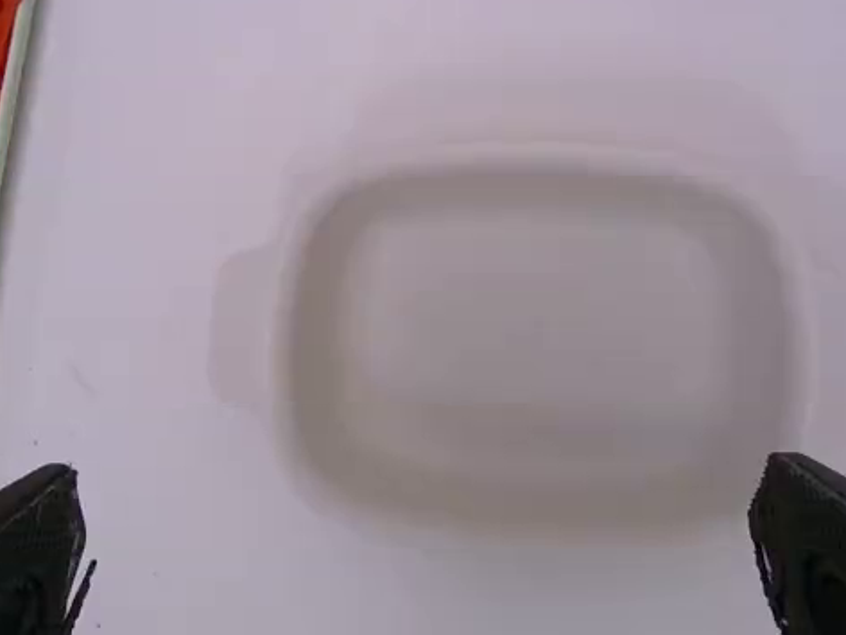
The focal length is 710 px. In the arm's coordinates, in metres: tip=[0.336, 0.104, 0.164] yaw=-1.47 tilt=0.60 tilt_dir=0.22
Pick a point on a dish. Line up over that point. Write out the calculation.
Dish: at (533, 323)
Where the gripper would land: (465, 395)
Error right in the image ≈ 0.029 m
Error up in the image ≈ 0.029 m
Image right, in the arm's axes = (cos(yaw), sin(yaw)) = (cos(-1.47), sin(-1.47)) = (0.101, -0.995)
Image up, in the arm's axes = (-sin(yaw), cos(yaw)) = (0.995, 0.101)
Move = error right * image right + error up * image up = 0.029 * (0.101, -0.995) + 0.029 * (0.995, 0.101) = (0.032, -0.026) m
Goal = tip + move = (0.336, 0.104) + (0.032, -0.026) = (0.368, 0.078) m
Length of the move = sqrt(0.032^2 + (-0.026)^2) = 0.041 m
Lined up to begin with (within 0.02 m)? 0.041 >= 0.02, so no
